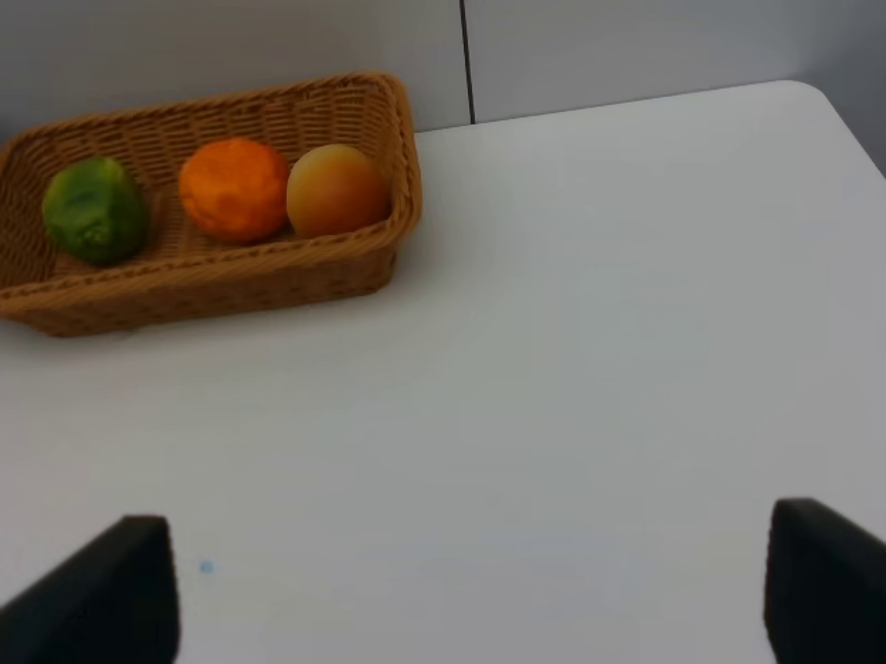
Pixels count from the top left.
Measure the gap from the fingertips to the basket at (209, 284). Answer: 42.0 cm
